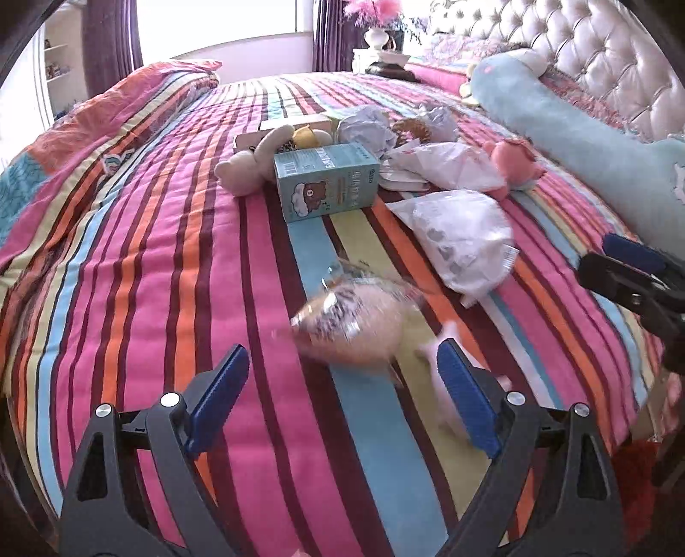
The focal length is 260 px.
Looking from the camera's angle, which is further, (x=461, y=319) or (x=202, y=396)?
(x=461, y=319)

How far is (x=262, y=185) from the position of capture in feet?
0.791

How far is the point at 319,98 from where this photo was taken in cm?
53.8

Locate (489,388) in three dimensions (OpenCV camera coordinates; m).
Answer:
(0.050, 0.037, 0.074)

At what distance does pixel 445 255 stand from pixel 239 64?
272.9 centimetres

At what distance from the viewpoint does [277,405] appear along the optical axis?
12.4cm

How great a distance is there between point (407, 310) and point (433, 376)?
44mm

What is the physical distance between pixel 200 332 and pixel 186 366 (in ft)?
0.081

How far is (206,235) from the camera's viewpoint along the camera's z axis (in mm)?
205

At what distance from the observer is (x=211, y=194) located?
248mm

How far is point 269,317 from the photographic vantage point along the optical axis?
0.520ft

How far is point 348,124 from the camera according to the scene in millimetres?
229

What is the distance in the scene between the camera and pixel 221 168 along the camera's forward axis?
203 mm

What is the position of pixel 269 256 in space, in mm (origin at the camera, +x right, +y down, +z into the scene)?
(-55, -17, 192)

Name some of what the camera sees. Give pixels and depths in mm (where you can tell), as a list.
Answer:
- teal carton (326, 179): 195 mm
- striped bed (129, 266): 179 mm
- long light-blue pillow (599, 141)

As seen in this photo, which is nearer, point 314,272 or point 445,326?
point 445,326

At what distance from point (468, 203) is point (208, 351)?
210 millimetres

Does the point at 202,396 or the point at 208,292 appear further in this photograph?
the point at 208,292
